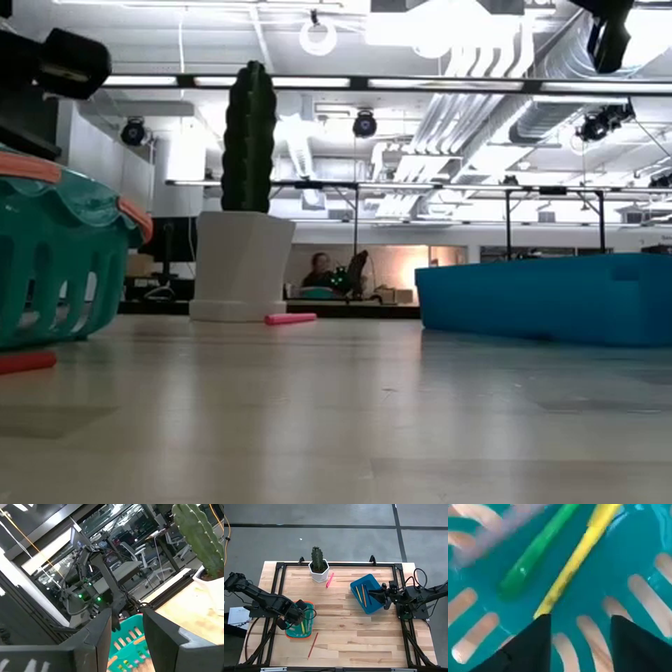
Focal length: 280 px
<question>Distance between the green pen @ [556, 526] and the yellow pen @ [584, 539] please
Answer in m.</question>
<answer>roughly 0.022 meters</answer>
<question>How far back from the lens is the green pen @ [556, 526] in m?</question>
<answer>roughly 0.201 meters</answer>
<question>Please give distance of the spot at [512, 576] from the spot at [623, 664]. Answer in m.</question>
<answer>roughly 0.136 meters</answer>
<question>How far does the spot at [513, 647] lie from the point of view of this shot in m?</question>
<answer>roughly 0.077 meters</answer>
